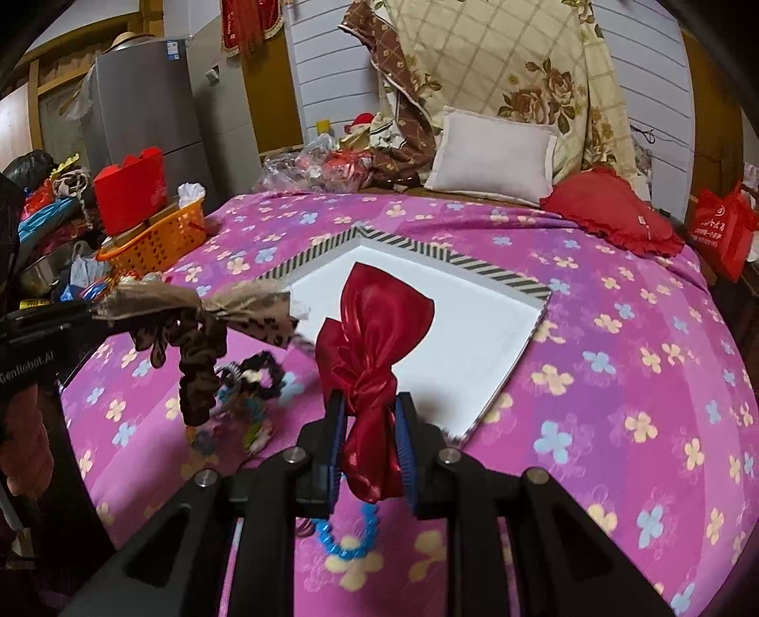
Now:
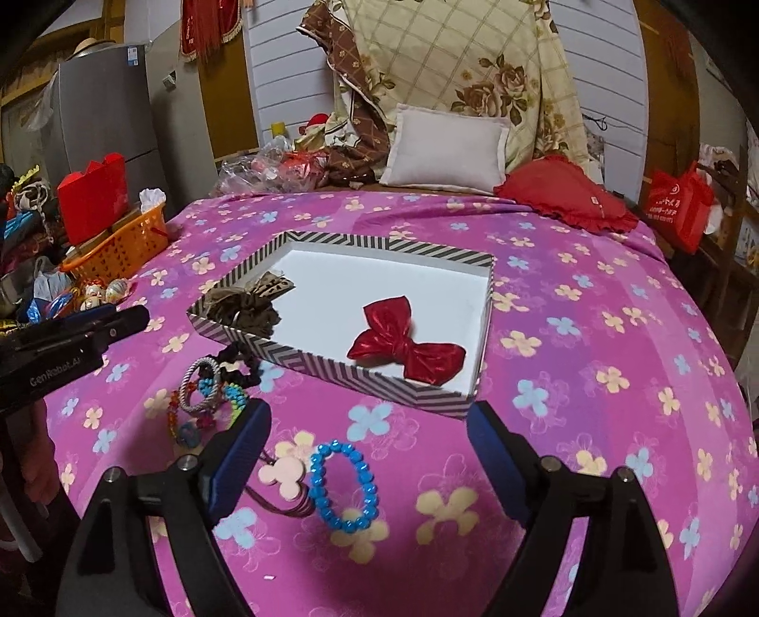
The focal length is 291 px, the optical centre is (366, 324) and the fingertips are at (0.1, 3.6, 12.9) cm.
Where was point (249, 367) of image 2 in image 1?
[272, 378]
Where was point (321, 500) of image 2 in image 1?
[322, 524]
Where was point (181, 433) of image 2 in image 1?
[197, 439]
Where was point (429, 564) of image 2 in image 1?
[416, 600]
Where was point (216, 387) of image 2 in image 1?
[235, 397]
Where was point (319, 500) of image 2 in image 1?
[320, 524]
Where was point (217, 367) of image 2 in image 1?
[239, 375]
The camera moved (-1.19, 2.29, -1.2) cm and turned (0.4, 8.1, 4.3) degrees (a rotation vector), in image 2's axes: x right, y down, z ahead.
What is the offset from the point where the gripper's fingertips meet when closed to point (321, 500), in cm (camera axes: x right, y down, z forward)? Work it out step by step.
Same point in image 1: (322, 524)
Lens distortion: too large to triangulate
Estimated depth ≈ 17.0 cm
Right of the camera ≈ -3.0 cm
Down from the camera ≈ 11.9 cm
Offset = (right, down, depth) − fingertips = (-3.0, 11.9, 17.0) − (0.1, 3.6, 12.9) = (-3.1, 8.3, 4.1) cm
Is that point where the fingertips would close? no
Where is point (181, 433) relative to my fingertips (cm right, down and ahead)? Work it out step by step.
Same point in image 1: (197, 439)
Lens distortion: too large to triangulate
Estimated depth ≈ 21.3 cm
Right of the camera ≈ -16.8 cm
Down from the camera ≈ 9.9 cm
Offset = (right, down, depth) − fingertips = (-16.8, 9.9, 21.3) − (0.1, 3.6, 12.9) = (-16.9, 6.3, 8.4) cm
Is that point where the fingertips would close? no
